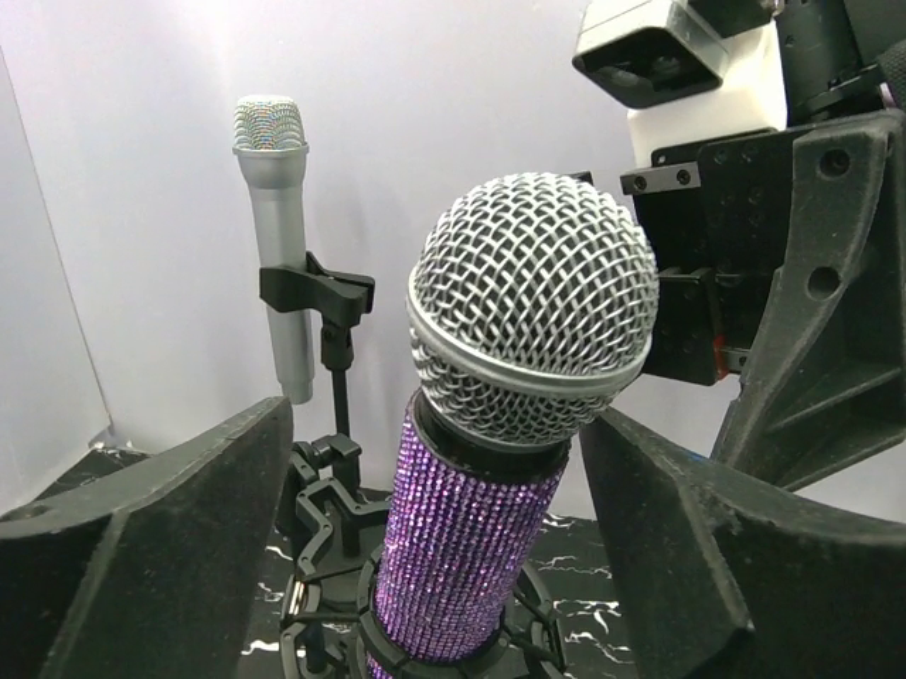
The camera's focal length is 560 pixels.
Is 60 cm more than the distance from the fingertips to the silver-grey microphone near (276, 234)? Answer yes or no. yes
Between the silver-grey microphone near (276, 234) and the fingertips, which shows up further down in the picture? the fingertips
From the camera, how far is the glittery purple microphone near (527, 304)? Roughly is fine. 10 cm
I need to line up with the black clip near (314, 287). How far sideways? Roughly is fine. left: 9 cm
